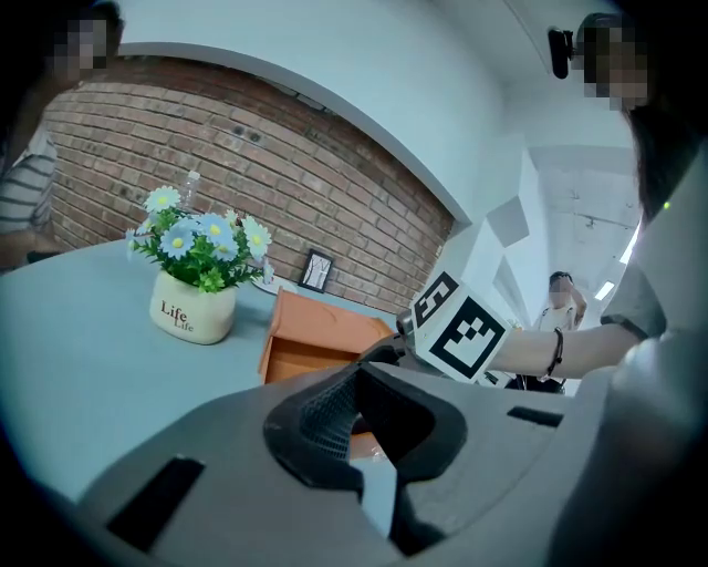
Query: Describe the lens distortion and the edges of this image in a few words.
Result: Strong fisheye distortion with dark corners
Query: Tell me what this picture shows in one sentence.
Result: A fisheye view from a gripper shows a pale blue table with a pot of artificial-looking daisies and an orange-brown box, with a brick wall and several people around it.
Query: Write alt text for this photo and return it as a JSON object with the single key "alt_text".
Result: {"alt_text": "Wide-angle gripper view of a table with a flower pot and an orange-brown box in front of a brick wall, with people nearby."}
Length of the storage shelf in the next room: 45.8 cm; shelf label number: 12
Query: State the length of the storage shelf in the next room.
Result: 45.8 cm
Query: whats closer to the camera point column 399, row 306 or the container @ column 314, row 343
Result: container @ column 314, row 343
